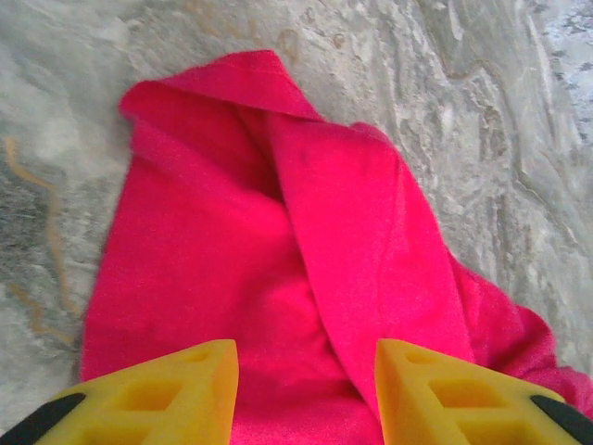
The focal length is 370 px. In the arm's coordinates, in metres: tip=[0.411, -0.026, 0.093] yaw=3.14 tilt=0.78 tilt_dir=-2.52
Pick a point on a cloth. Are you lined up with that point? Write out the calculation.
Cloth: pixel (274, 229)
Going straight down, the gripper lands at: (196, 305)
Gap right in the picture ~ 0.031 m
Gap up in the picture ~ 0.030 m
Picture right, in the arm's axes = (cos(yaw), sin(yaw)) = (cos(3.14), sin(3.14)) = (-1.000, 0.002)
Picture up, in the arm's axes = (-sin(yaw), cos(yaw)) = (-0.002, -1.000)
Move = gap right * picture right + gap up * picture up = 0.031 * (-1.000, 0.002) + 0.030 * (-0.002, -1.000) = (-0.031, -0.030) m
Target = tip + move = (0.411, -0.026) + (-0.031, -0.030) = (0.380, -0.056) m
Distance to move = sqrt((-0.031)**2 + (-0.030)**2) = 0.043 m
Lined up (within 0.02 m)? 0.043 >= 0.02, so no
